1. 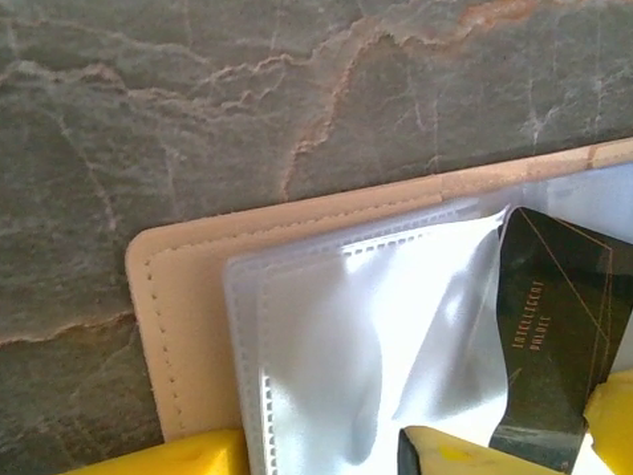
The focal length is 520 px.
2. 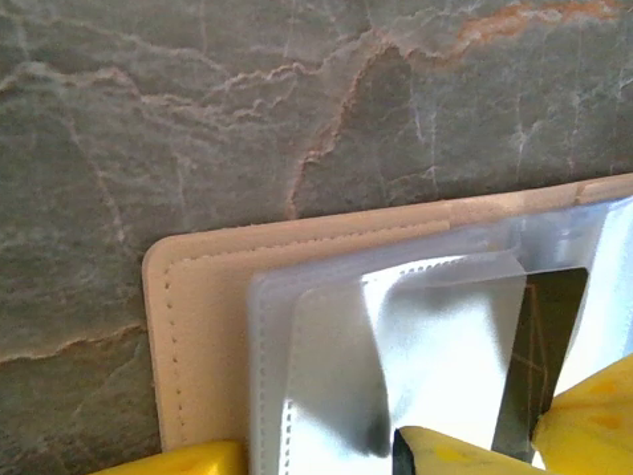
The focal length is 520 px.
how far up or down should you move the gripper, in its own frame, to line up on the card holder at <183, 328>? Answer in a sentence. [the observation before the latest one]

Aligning the fingers with the card holder at <183, 328>, as seen in the wrist camera, takes a vertical move of 2.5 centimeters up.

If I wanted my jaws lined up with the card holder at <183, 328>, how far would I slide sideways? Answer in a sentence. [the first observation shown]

The arm's lateral step to align the jaws with the card holder at <183, 328> is 2.1 centimeters to the left.

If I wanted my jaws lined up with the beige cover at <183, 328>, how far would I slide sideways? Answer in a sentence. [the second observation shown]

The lateral shift required before the jaws line up with the beige cover at <183, 328> is 2.0 centimeters to the left.

